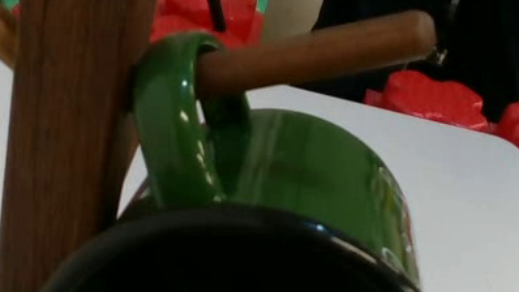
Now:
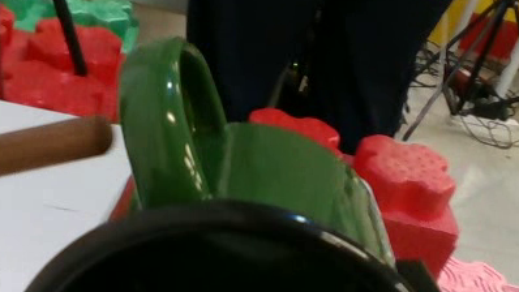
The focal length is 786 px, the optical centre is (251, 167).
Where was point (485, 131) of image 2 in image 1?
out of view
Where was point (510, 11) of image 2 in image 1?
out of view
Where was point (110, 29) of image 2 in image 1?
out of view
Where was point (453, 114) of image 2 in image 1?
out of view
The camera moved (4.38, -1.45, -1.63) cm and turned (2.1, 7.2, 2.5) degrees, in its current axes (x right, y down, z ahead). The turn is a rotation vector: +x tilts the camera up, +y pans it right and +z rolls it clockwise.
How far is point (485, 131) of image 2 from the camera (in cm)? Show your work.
In image 1: out of view, so can't triangulate
Depth: about 264.5 cm
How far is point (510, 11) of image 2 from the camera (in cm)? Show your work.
In image 1: out of view, so can't triangulate
Depth: about 291.7 cm
